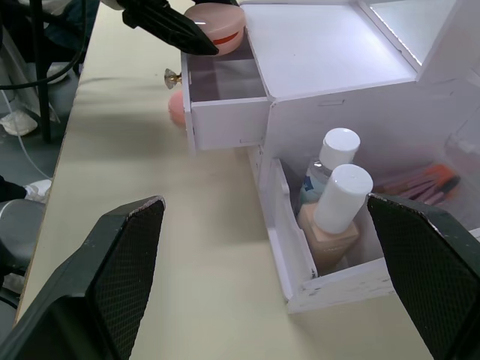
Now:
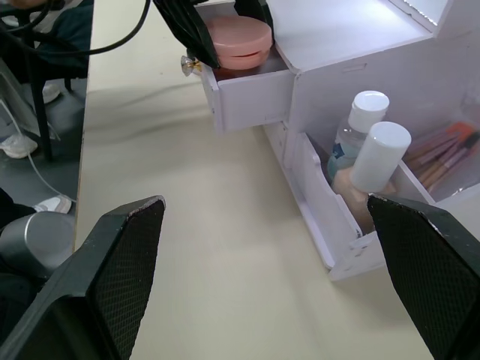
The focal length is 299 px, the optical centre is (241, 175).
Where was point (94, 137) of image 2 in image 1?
[76, 134]
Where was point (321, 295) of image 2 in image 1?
[274, 326]
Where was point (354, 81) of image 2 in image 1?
[332, 114]
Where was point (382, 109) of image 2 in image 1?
[351, 150]
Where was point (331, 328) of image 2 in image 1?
out of view
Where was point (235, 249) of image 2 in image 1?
[196, 267]
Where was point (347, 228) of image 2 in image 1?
[303, 266]
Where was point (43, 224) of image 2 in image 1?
[18, 213]
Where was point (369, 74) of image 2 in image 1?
[348, 109]
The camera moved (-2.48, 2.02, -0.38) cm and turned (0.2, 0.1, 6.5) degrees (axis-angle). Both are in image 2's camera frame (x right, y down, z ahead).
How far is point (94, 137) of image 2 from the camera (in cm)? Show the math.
In image 1: (76, 134)
Lens distortion: small
Corrected for the turn = (76, 134) rotated by (-0.2, -0.1, -6.5) degrees = (72, 154)
Disparity in x = 72 - 94 = -22 px
Pixels from centre = 72 - 241 = -169 px
Depth = (focal length * move right - pixels from centre * move ahead) / disparity = (299 * (-2.48) - (-169) * (-0.38)) / (-22) = (-741.52 - 64.22) / (-22) = -805.74 / (-22) = 36.6 cm
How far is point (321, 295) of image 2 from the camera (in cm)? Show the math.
In image 1: (274, 326)
Lens distortion: small
Corrected for the turn = (274, 326) rotated by (-0.2, -0.1, -6.5) degrees = (290, 323)
Disparity in x = 290 - 321 = -31 px
Pixels from centre = 290 - 241 = 49 px
Depth = (focal length * move right - pixels from centre * move ahead) / disparity = (299 * (-2.48) - 49 * (-0.38)) / (-31) = (-741.52 - (-18.62)) / (-31) = -722.9 / (-31) = 23.3 cm
